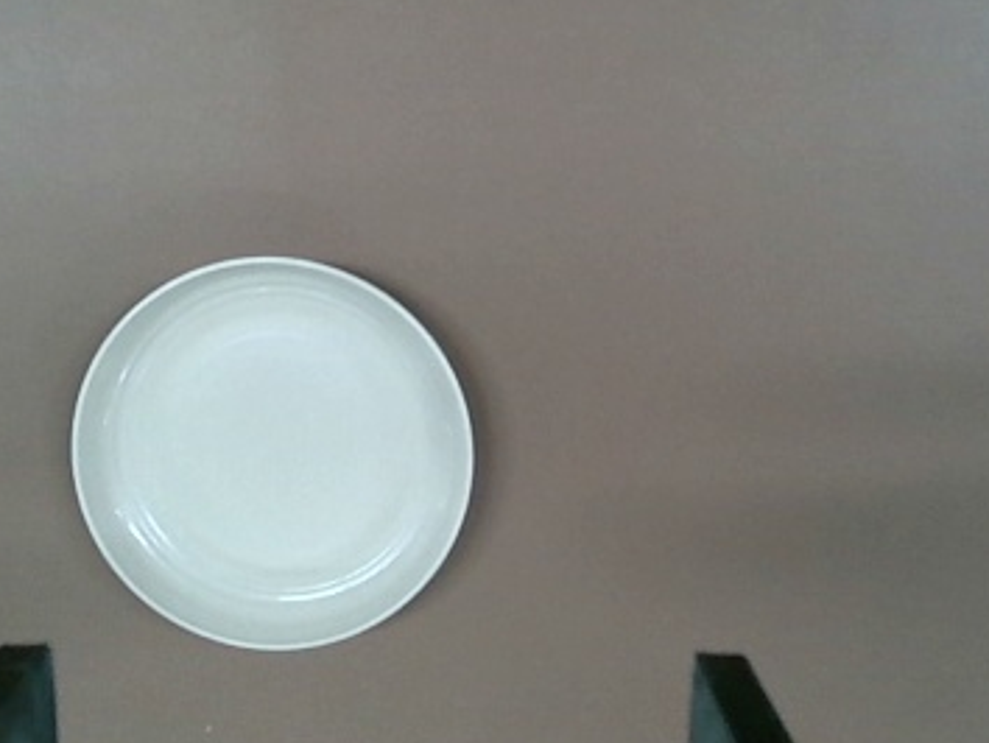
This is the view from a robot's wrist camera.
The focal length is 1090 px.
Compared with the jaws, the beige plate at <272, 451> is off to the left.
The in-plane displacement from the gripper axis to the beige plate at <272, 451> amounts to 8 cm left and 7 cm down.
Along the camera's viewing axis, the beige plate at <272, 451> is 55 cm out.
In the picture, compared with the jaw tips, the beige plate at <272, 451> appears higher.
